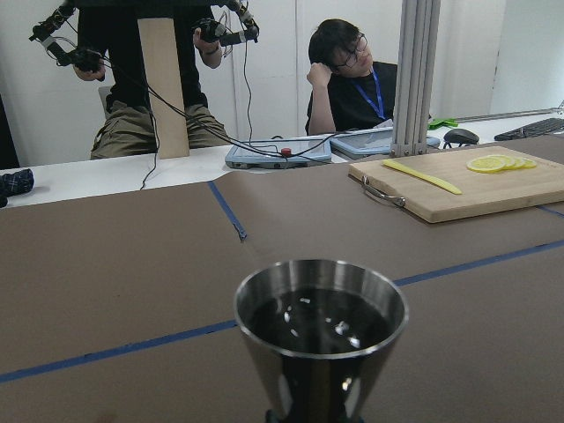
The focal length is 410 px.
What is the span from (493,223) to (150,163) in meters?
0.984

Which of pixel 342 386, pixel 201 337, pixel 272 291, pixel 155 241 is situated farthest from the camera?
pixel 155 241

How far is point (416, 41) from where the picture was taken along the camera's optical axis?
2.344 ft

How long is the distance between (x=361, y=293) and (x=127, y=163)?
1152mm

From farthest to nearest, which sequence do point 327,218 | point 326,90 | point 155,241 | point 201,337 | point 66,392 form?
point 326,90 > point 327,218 > point 155,241 > point 201,337 > point 66,392

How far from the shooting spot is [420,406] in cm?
26.7

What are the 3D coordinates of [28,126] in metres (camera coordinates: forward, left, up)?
(2.245, 1.395, 0.481)

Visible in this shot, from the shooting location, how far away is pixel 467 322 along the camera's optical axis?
0.343 meters

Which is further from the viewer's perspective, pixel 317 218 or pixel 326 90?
pixel 326 90

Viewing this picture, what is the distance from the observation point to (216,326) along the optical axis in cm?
35.1

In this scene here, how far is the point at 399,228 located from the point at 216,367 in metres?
0.302

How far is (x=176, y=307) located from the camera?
37.8cm

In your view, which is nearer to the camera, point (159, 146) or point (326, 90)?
point (159, 146)

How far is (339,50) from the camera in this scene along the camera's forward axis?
1.624 m

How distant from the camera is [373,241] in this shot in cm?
48.5

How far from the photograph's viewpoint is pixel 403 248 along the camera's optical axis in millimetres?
469

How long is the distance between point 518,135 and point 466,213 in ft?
3.180

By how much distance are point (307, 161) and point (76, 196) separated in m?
0.583

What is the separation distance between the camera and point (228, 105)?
2.588 metres

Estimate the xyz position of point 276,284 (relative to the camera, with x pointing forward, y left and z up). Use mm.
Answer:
(227, 3, -39)

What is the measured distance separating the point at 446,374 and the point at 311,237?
24.0 centimetres

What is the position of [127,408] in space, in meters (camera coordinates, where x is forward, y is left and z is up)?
(0.273, 0.104, -0.130)
